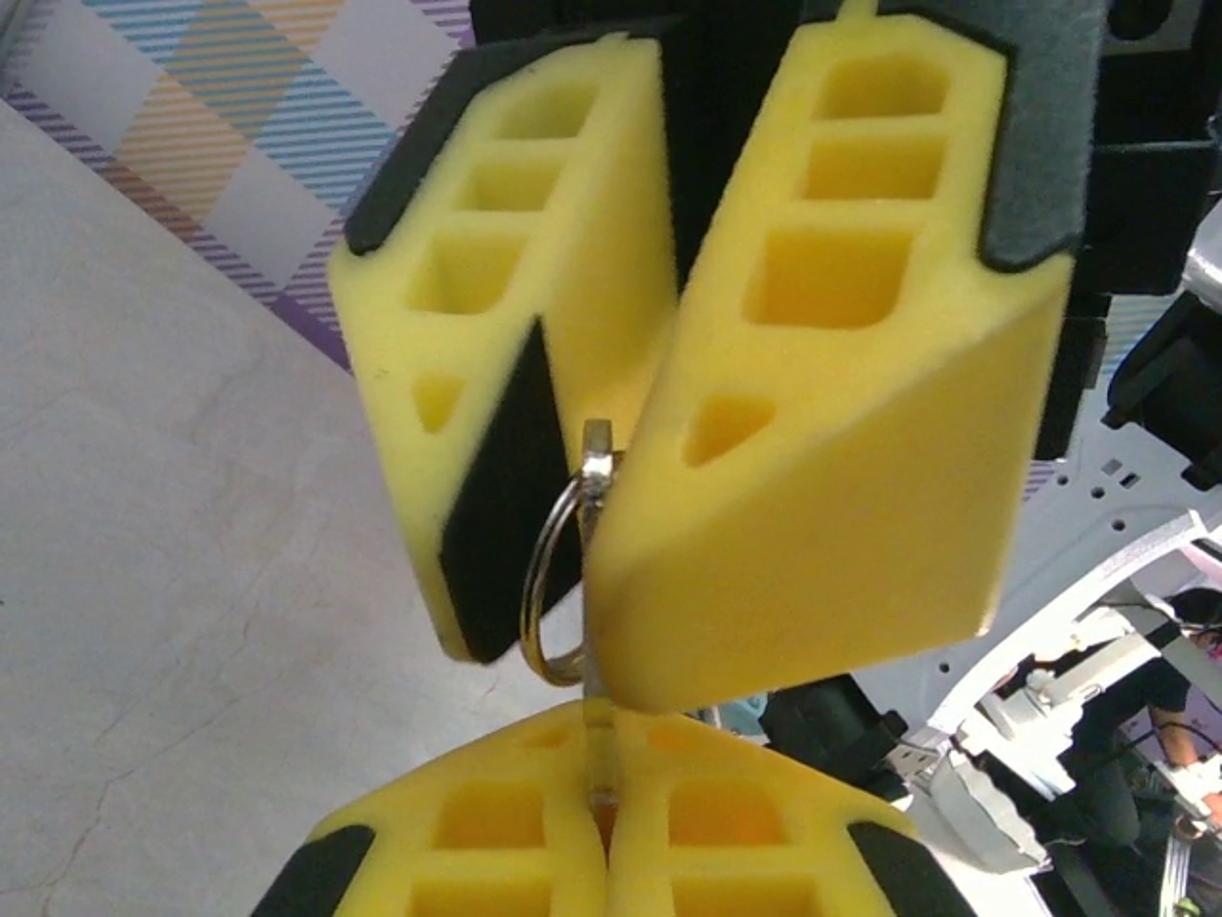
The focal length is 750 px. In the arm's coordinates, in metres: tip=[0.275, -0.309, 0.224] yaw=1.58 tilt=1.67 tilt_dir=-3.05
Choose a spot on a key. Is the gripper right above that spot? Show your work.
Key: pixel (598, 455)
Spot straight below the gripper: below the picture
Gap right in the picture ≈ -0.027 m
Gap up in the picture ≈ -0.014 m (measured in the arm's xy plane; from this camera angle, the point appears above the landing spot)
Picture right, in the arm's axes = (cos(yaw), sin(yaw)) = (cos(1.58), sin(1.58)) = (-0.009, 1.000)
Picture up, in the arm's axes = (-sin(yaw), cos(yaw)) = (-1.000, -0.009)
Move = gap right * picture right + gap up * picture up = -0.027 * (-0.009, 1.000) + (-0.014) * (-1.000, -0.009) = (0.014, -0.027) m
New position = tip + move = (0.275, -0.309) + (0.014, -0.027) = (0.289, -0.336) m
Distance to move = sqrt(0.014^2 + (-0.027)^2) = 0.030 m
Lined up (within 0.02 m)? 0.030 >= 0.02, so no
